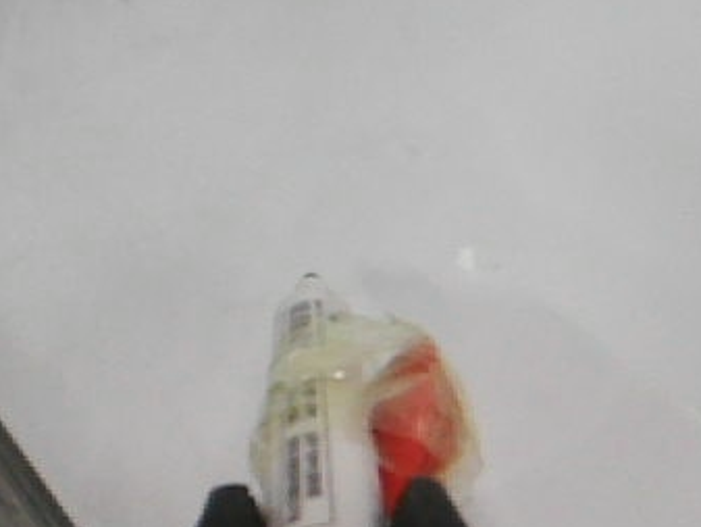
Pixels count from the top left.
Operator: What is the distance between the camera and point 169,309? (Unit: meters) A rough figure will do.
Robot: 0.26
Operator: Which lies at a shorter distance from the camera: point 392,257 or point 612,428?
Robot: point 612,428
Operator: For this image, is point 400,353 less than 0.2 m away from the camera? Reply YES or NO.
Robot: YES.
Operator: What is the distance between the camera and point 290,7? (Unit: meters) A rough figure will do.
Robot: 0.26
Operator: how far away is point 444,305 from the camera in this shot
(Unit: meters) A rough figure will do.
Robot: 0.22
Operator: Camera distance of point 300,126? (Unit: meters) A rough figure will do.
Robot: 0.25
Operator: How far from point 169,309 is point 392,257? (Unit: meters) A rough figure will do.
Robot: 0.07
